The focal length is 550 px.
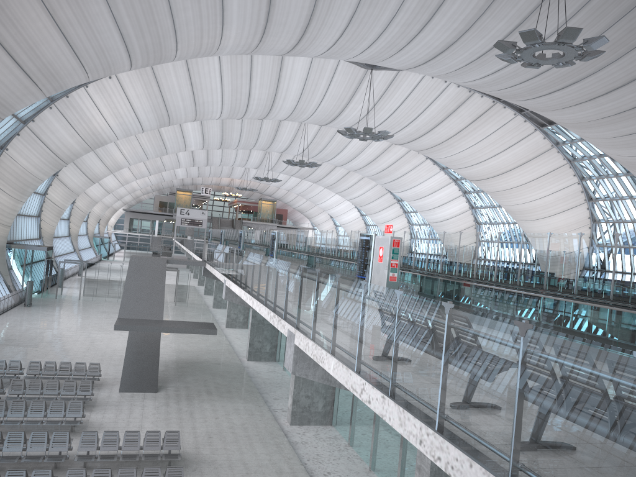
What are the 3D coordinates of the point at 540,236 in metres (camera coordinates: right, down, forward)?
(5.21, -0.05, 12.93)

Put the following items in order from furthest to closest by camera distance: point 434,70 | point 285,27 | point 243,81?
point 243,81, point 434,70, point 285,27

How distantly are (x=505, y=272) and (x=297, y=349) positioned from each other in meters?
7.13

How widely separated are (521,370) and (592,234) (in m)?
9.00

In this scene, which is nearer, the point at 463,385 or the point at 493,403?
the point at 493,403

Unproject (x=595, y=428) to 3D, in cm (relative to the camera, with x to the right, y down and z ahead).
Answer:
(148, 101, 292)

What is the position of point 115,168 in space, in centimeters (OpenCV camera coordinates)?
(-2172, -748, 5900)

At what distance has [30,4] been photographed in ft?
64.6

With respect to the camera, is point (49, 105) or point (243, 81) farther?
point (243, 81)

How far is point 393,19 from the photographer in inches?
1007

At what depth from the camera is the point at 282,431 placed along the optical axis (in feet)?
60.8

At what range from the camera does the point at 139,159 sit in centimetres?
5983

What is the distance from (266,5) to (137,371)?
16.3 meters

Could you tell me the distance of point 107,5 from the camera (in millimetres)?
20993

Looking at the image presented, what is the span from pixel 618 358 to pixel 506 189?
166 feet

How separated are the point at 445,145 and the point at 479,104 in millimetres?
6062

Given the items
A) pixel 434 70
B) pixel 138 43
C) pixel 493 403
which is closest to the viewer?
pixel 493 403

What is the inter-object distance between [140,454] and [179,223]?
590 inches

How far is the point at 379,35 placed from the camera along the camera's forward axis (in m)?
27.0

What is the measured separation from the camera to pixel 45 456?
14.1 meters

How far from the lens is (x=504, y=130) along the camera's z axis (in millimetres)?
44642

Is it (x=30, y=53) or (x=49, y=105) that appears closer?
(x=30, y=53)

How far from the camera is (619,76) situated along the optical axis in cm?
2854
